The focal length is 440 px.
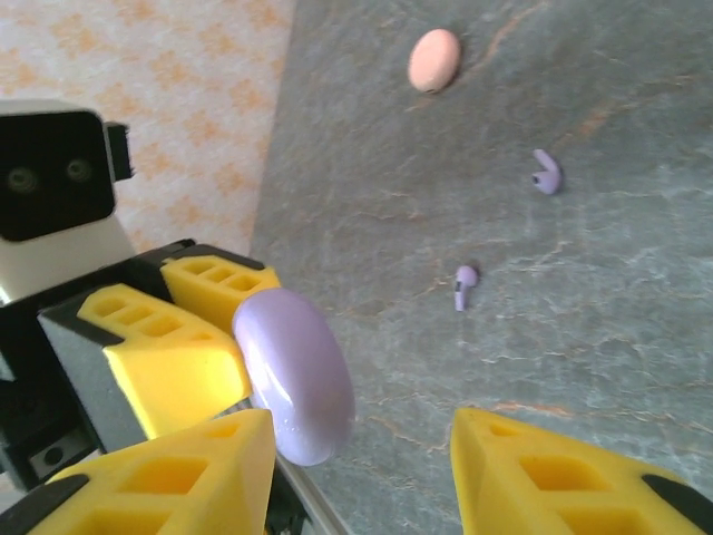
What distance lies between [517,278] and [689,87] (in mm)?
133

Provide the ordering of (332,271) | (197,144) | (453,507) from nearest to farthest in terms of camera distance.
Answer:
(453,507) < (332,271) < (197,144)

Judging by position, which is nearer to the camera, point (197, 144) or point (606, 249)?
point (606, 249)

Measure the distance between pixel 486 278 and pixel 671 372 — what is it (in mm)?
123

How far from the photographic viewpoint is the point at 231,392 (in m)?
0.120

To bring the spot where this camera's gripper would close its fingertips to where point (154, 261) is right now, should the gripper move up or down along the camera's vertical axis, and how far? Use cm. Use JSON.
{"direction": "up", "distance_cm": 3.6}

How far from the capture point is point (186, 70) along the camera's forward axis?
69.2 cm

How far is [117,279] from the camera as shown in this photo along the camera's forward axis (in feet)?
0.555

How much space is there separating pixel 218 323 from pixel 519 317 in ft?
0.638

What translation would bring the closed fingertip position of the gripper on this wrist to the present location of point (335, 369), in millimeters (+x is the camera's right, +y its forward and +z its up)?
(-7, 17, 8)

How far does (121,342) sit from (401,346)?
27.2 centimetres

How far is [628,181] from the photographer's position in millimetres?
231

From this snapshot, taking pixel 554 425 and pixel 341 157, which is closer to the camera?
pixel 554 425

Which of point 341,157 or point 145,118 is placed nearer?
point 341,157

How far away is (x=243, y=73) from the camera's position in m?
0.738

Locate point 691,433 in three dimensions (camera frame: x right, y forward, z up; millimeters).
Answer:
(149, 194, -76)

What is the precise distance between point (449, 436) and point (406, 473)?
6.0 cm

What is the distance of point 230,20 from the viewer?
71.1cm

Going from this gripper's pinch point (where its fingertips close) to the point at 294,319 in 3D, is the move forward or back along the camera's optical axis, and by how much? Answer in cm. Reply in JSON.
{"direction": "forward", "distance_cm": 2.0}

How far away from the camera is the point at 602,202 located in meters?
0.242

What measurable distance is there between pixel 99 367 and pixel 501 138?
27.9 cm

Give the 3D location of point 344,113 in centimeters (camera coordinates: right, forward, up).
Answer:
(-1.9, 50.4, 17.5)

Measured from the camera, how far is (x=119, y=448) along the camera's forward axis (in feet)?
0.464

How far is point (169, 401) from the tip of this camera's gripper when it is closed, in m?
0.060

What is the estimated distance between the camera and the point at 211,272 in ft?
0.532

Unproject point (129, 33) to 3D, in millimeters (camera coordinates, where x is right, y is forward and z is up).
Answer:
(-345, 644, 343)

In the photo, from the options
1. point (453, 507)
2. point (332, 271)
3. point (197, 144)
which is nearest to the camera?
point (453, 507)
